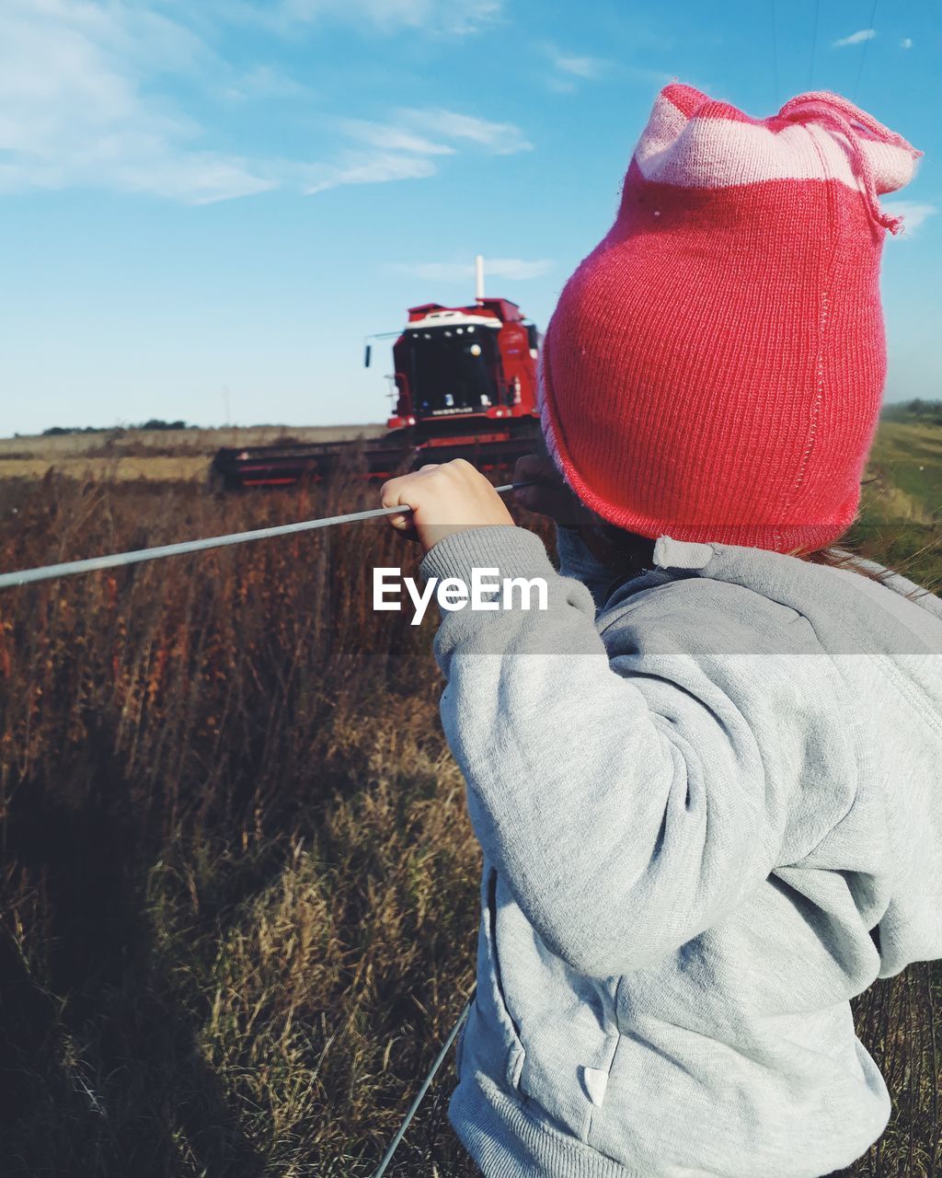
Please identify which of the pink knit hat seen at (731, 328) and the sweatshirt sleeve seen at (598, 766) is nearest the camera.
That's the sweatshirt sleeve.
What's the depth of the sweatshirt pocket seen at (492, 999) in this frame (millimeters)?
848 mm or so.
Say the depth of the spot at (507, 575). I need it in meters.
Estimated at 0.733 m.
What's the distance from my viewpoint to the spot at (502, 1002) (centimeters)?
83.9 cm, roughly.
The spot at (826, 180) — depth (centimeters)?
I'd say 82.3 cm.
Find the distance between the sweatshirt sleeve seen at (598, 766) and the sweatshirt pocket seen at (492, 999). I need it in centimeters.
About 23.9 cm, straight-line.
